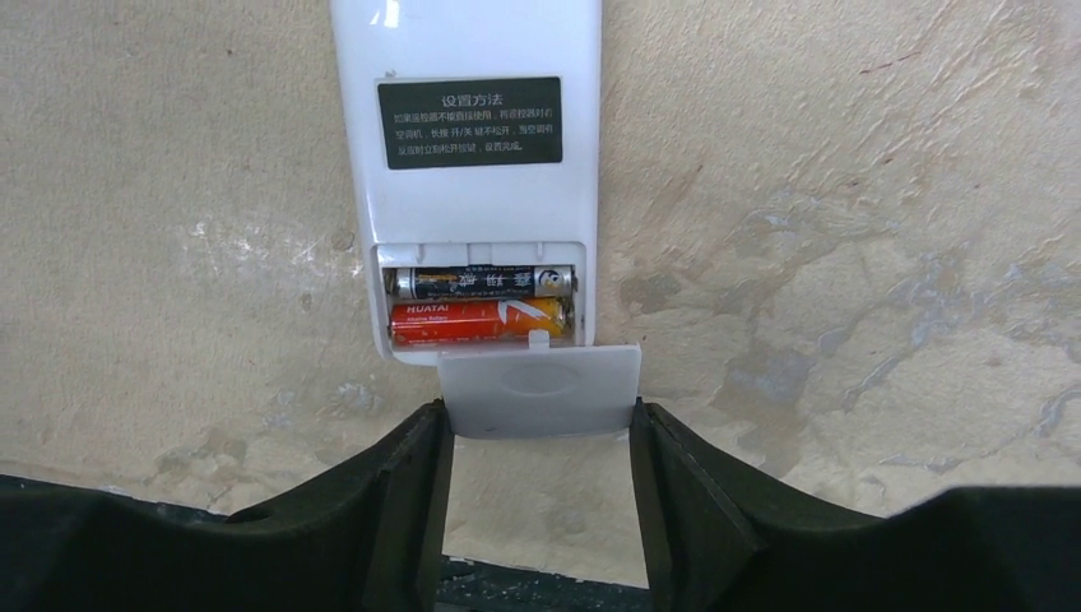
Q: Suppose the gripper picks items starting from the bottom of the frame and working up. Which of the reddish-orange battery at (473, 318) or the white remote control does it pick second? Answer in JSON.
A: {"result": "the white remote control"}
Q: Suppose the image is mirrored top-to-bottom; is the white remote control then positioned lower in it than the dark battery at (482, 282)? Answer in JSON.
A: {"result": "yes"}
